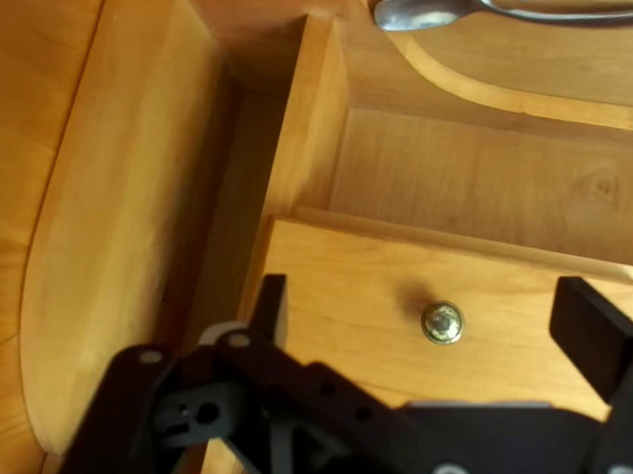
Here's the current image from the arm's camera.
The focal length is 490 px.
**Question:** Can you tell how far the knob seen at x=442, y=323 is from the camera, in millimeters?
**Answer:** 237

**Question:** Camera-to-surface at x=197, y=286 range, in millimeters?
**Answer:** 439

**Question:** hey which is further back, the surface at x=252, y=360 or the surface at x=577, y=124
**Answer:** surface at x=577, y=124

